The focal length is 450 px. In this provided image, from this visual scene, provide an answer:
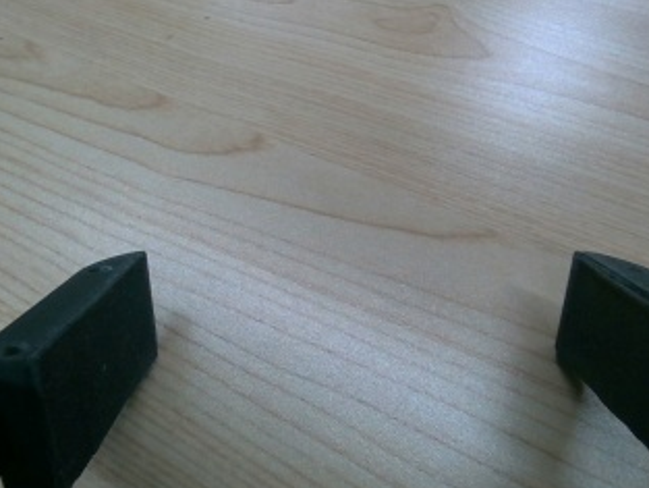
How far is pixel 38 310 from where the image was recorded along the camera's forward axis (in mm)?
65

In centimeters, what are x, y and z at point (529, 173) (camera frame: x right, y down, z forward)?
(5.4, -1.9, 11.9)

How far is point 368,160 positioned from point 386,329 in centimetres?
4.6

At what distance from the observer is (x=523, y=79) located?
13.4 centimetres

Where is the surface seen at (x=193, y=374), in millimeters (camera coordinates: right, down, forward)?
(-28, 28, 95)

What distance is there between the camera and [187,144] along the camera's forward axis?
0.123 meters

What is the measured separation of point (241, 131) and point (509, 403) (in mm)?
94

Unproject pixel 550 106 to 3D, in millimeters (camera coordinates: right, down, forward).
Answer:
(65, -39, 130)

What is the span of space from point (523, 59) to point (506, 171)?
44mm

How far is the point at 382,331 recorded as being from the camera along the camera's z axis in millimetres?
100

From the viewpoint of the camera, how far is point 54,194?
0.381 feet

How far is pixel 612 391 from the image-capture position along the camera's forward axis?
7.4 centimetres

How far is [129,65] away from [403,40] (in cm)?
8.6

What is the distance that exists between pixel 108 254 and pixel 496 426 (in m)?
0.095

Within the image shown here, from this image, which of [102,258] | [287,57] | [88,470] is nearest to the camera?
[88,470]

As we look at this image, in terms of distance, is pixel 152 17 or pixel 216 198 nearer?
pixel 216 198

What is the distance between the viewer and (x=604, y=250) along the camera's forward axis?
4.29 inches

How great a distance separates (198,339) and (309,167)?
0.171 feet

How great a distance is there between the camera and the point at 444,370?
0.096 metres

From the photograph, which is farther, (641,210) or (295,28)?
(295,28)

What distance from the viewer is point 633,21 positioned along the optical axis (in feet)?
0.480

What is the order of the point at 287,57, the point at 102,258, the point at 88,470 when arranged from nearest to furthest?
the point at 88,470, the point at 102,258, the point at 287,57

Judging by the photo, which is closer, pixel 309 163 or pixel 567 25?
pixel 309 163
